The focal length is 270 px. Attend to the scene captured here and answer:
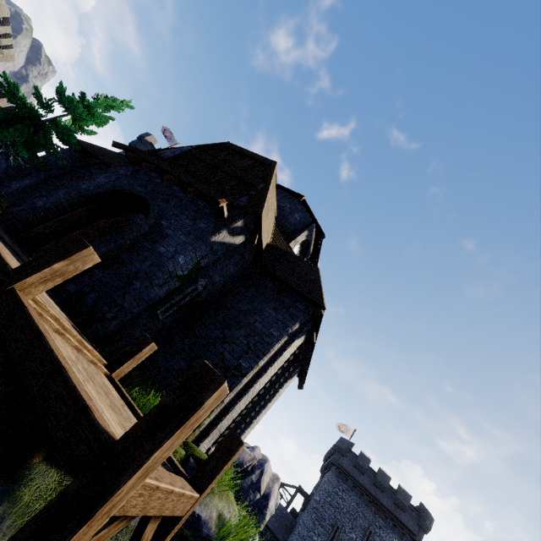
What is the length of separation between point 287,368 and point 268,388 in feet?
4.17

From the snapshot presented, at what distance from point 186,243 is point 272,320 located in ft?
13.4

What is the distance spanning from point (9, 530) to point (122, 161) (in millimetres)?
20165

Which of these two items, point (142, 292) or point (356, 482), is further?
point (356, 482)

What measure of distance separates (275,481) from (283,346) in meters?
9.25

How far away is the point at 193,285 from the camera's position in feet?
29.0

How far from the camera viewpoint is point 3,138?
12836mm

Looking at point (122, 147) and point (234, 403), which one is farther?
point (122, 147)

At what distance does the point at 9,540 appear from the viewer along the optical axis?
195 cm

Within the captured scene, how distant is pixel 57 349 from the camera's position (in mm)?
3150

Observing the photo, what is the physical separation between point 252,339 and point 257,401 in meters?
3.81

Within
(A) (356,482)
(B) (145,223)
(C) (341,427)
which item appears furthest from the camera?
(C) (341,427)

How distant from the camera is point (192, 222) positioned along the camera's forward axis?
873 cm

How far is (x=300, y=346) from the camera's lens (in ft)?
37.8

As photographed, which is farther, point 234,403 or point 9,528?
point 234,403

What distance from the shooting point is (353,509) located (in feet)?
100

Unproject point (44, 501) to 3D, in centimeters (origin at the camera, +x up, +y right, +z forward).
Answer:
(-334, -327, 391)

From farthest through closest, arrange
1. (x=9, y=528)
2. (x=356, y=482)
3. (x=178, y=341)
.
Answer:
(x=356, y=482) > (x=178, y=341) > (x=9, y=528)

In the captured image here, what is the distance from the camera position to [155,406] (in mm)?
2555

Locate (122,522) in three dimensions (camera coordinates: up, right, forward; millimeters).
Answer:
(-2631, -1538, 2820)

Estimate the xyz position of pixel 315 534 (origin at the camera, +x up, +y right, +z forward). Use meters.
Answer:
(-28.53, 4.89, 29.22)

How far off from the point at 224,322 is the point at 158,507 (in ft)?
21.7

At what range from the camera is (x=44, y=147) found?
1653cm
